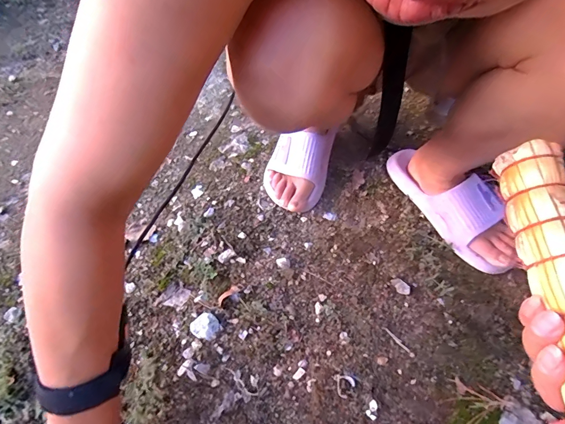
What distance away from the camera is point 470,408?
42.7cm

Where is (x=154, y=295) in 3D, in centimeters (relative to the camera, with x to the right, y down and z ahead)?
(-19.8, 12.9, 54.8)

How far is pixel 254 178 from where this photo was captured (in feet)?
2.221

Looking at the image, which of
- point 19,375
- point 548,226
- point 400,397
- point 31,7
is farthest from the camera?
point 31,7

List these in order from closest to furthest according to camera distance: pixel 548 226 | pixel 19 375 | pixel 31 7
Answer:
pixel 548 226
pixel 19 375
pixel 31 7

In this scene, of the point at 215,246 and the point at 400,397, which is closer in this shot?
the point at 400,397

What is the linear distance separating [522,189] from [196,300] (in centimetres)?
44.3

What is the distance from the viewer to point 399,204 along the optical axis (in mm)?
617

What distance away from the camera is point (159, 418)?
443mm

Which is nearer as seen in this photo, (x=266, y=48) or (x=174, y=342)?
(x=266, y=48)

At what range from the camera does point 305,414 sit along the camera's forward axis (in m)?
0.448

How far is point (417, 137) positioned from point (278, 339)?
19.29 inches

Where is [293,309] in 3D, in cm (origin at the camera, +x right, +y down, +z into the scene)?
(1.6, 14.2, 51.7)

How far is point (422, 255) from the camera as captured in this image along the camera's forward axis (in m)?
0.554

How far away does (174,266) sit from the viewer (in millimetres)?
571

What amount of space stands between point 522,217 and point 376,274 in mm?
327

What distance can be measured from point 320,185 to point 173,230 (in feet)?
0.886

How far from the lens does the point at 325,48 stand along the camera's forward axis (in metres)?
0.237

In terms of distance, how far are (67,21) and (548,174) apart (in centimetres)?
151.2

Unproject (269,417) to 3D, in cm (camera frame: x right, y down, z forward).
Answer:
(-1.6, 26.0, 44.9)

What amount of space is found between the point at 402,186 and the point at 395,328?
25.2 centimetres

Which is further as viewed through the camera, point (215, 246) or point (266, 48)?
point (215, 246)

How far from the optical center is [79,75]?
21.3 centimetres
